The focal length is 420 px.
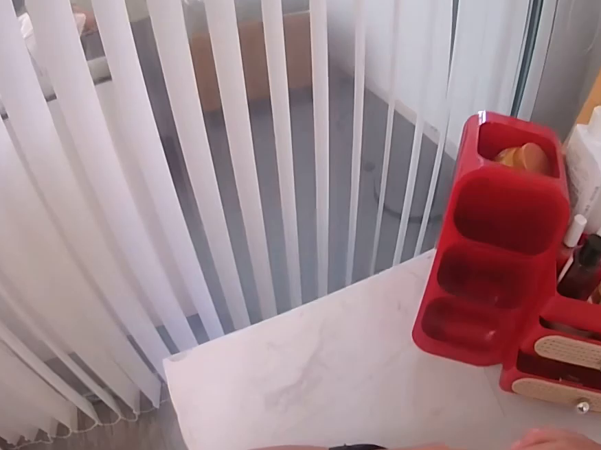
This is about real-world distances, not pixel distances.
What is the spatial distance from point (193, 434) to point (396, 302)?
1.044ft

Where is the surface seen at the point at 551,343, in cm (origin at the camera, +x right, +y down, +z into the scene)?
(27.1, 12.7, 38.3)

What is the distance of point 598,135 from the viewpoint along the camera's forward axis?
13.78 inches

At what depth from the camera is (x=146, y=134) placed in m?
0.67

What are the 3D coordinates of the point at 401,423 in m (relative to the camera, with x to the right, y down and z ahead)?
(0.121, 0.235, 0.449)

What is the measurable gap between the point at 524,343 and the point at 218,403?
0.37 m

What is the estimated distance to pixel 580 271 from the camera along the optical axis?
33.9 cm

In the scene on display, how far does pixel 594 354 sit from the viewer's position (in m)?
0.36

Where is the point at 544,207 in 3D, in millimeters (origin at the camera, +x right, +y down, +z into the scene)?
(235, -17, 356)

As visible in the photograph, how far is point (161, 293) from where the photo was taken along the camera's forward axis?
0.92m

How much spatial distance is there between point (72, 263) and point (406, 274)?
628 mm

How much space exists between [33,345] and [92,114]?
2.279 feet

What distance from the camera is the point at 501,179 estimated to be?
1.192 ft

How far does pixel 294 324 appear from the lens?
1.786ft

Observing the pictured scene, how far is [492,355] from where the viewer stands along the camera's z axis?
473 mm

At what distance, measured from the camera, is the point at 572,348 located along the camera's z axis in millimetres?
374
